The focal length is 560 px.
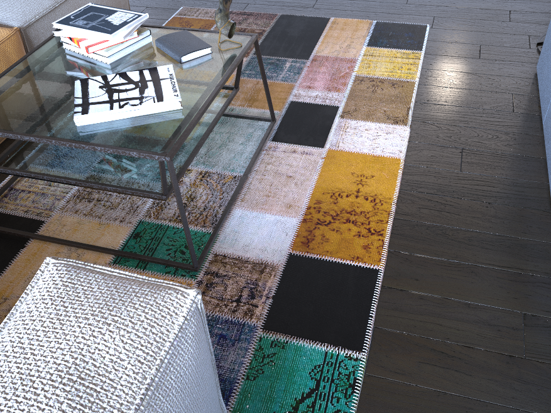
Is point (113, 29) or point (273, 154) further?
point (273, 154)

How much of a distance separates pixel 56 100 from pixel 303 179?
86 cm

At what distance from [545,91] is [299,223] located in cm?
120

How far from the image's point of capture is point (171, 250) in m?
1.75

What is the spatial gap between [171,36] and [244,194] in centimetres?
61

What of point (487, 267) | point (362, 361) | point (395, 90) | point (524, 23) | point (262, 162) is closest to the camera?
point (362, 361)

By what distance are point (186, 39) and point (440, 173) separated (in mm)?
1012

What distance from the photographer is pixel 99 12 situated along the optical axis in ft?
6.41

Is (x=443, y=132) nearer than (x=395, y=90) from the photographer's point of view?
Yes

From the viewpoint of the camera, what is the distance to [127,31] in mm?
1865

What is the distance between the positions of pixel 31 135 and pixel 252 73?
1.28 m

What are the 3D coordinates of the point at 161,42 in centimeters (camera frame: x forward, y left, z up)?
(192, 39, 56)

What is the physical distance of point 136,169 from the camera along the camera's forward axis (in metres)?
1.77

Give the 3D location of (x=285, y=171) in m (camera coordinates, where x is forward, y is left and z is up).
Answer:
(2.04, -0.04, 0.13)

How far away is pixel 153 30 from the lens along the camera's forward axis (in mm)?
2056

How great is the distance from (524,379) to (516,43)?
6.27 feet

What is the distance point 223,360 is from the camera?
144cm

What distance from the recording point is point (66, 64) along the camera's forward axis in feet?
6.15

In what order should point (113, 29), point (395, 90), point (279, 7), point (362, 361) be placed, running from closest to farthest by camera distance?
1. point (362, 361)
2. point (113, 29)
3. point (395, 90)
4. point (279, 7)

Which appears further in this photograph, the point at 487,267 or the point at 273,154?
the point at 273,154

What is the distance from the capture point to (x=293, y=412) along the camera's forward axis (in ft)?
4.36

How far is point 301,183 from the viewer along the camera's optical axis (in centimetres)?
198

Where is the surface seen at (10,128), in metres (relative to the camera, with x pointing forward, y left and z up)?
(1.59, 0.76, 0.22)
